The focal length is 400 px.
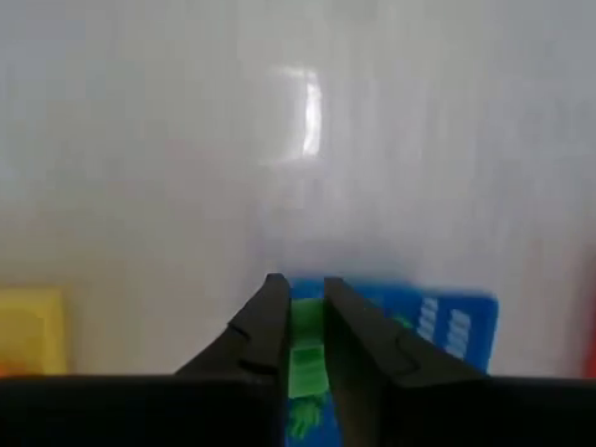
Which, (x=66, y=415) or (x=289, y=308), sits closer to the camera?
(x=66, y=415)

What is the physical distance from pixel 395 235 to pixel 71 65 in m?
0.186

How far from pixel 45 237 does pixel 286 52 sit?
150 millimetres

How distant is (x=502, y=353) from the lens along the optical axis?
25.4cm

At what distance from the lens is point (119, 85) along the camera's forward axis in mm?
187

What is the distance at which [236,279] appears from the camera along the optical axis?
209mm

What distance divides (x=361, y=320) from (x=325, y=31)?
0.582ft

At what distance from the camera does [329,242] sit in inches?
8.67

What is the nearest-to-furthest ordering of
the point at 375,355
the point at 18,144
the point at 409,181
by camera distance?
1. the point at 375,355
2. the point at 18,144
3. the point at 409,181

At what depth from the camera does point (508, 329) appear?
25.4 centimetres

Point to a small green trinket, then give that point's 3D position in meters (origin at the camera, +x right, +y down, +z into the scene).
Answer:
(304,360), at (0.001, 0.032, 0.094)

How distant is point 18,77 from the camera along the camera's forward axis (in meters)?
0.175

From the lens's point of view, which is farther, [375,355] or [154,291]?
[154,291]

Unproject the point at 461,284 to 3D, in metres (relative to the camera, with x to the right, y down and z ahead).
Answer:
(0.095, 0.036, 0.243)

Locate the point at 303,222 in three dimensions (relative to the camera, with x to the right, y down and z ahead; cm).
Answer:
(0.3, 0.0, 21.6)

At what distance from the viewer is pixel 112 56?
7.29 inches

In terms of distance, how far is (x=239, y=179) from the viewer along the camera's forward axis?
205mm

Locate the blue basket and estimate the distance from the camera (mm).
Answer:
[432,325], 215 mm
